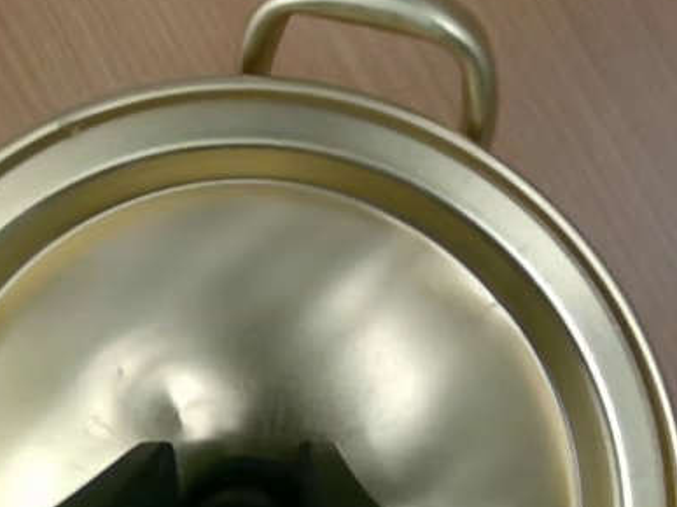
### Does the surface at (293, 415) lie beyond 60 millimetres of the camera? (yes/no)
yes

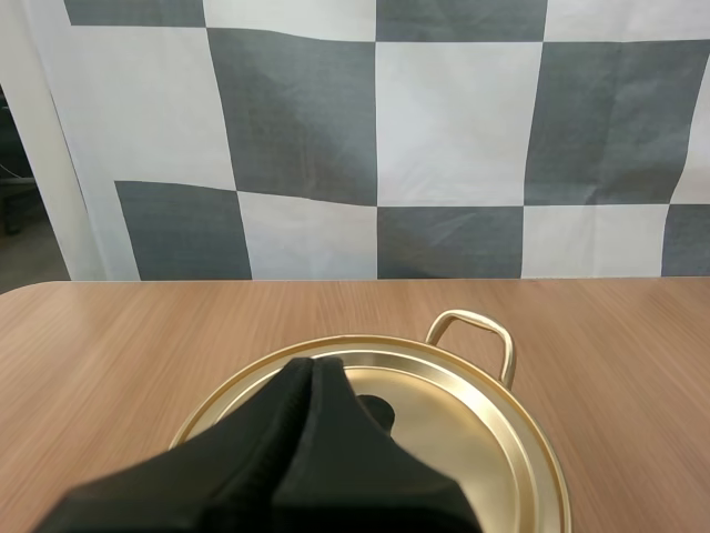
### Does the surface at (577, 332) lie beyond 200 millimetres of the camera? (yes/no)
yes

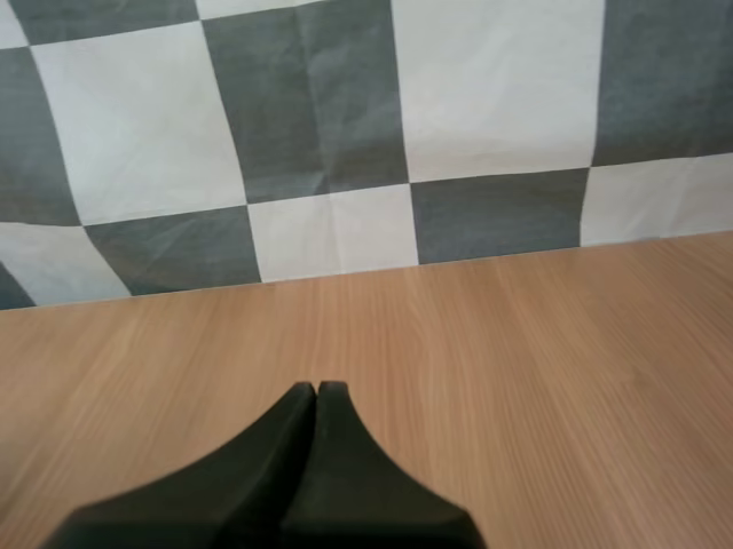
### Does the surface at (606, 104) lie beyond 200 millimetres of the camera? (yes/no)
yes

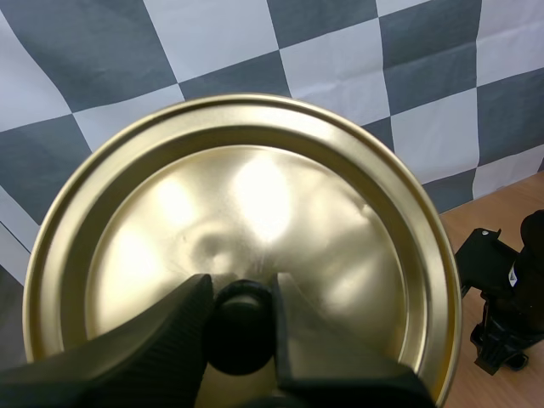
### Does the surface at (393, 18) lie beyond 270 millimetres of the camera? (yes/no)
yes

